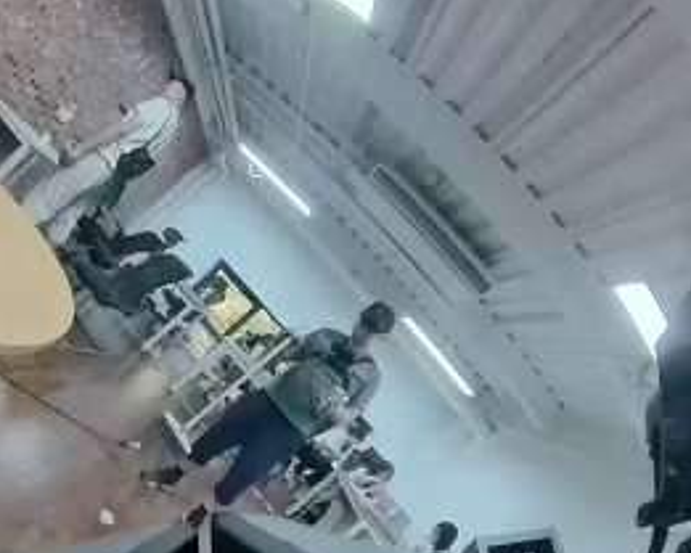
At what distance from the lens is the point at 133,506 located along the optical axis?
57.87 inches

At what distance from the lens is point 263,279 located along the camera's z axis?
4500 mm

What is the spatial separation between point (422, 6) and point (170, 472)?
9.673ft

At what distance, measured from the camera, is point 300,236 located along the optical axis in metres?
4.70

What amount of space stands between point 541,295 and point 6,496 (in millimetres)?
3710

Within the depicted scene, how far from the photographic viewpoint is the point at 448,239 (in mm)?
3346

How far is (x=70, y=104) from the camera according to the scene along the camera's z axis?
280.7 cm

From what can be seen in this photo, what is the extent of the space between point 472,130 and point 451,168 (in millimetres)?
271

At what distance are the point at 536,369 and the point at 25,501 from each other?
456.6 cm

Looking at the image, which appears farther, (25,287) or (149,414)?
(149,414)

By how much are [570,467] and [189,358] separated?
4043mm

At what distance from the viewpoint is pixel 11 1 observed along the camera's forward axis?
173.0 cm

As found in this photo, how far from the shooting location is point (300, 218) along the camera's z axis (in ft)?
15.45

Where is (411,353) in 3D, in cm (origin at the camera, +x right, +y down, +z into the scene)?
(78.9, 88.0, 478.8)

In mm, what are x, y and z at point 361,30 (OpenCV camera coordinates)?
(175, -1573, 2498)

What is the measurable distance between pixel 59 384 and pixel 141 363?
162.5 cm

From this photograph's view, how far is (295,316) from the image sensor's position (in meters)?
4.47

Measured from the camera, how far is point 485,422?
15.582ft

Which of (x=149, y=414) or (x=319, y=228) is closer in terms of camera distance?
(x=149, y=414)

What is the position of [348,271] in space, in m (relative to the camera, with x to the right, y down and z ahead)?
(0.034, -0.062, 4.676)

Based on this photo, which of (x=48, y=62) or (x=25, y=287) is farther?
(x=48, y=62)

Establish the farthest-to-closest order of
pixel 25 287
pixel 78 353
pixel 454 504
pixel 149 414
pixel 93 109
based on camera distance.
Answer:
pixel 454 504, pixel 93 109, pixel 149 414, pixel 78 353, pixel 25 287

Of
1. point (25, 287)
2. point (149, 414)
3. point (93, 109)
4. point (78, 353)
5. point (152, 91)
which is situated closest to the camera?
point (25, 287)
